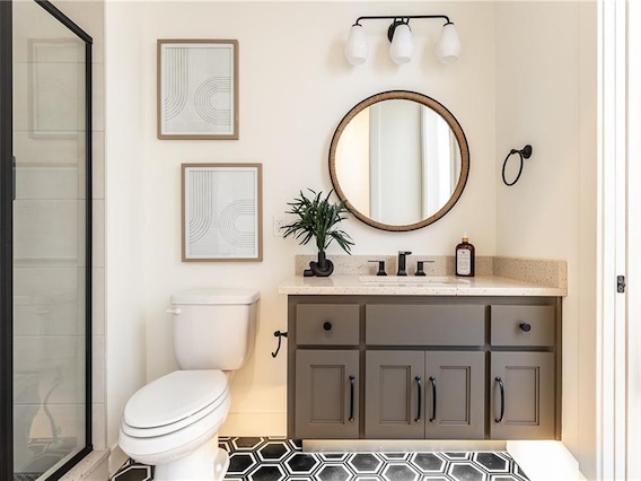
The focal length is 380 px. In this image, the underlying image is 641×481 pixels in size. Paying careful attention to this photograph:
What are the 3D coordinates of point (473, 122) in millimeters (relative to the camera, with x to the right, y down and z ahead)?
(815, -628, 1999)

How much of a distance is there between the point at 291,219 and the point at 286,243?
0.42 feet

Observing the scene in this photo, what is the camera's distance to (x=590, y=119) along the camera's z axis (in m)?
1.27

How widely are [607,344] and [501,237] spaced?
2.55 feet

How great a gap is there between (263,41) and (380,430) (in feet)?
6.39

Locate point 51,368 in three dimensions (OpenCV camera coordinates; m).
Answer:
(-1.04, 0.50, 1.52)

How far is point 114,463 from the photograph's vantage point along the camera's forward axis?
1.70 meters

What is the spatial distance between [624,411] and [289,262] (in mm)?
1483

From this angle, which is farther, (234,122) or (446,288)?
(234,122)

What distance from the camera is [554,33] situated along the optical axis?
1482 millimetres

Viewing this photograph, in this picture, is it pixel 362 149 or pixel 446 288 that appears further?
pixel 362 149

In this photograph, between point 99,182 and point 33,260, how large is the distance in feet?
1.35

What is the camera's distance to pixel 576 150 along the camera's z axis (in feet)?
4.46

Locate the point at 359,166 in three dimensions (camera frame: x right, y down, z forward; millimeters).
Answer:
(208, -391, 2007)

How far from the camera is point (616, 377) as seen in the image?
1.25 m

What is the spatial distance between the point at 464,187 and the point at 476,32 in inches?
32.5

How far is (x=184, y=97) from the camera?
2.00 meters

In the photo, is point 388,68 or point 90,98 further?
point 388,68

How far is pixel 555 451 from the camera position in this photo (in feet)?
4.90

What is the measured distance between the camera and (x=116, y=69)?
5.73ft

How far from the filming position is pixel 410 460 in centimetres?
168
